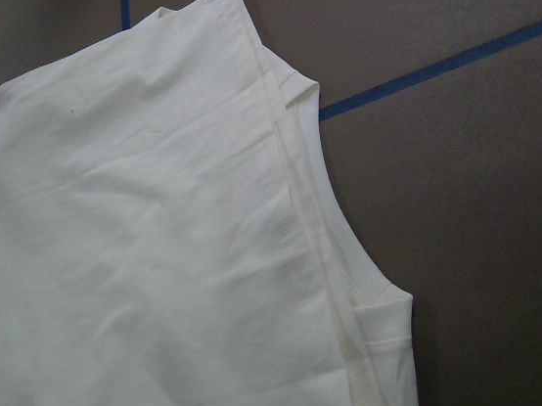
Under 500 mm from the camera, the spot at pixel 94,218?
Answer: Yes
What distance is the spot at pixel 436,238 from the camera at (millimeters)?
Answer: That's 267 mm.
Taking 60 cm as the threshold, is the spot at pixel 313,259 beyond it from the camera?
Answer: No
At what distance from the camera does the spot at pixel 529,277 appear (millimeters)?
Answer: About 242 mm.
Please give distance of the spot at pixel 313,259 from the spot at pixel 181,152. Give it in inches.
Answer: About 5.7 in, straight-line.
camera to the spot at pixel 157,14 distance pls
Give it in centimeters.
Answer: About 43.9 cm from the camera.
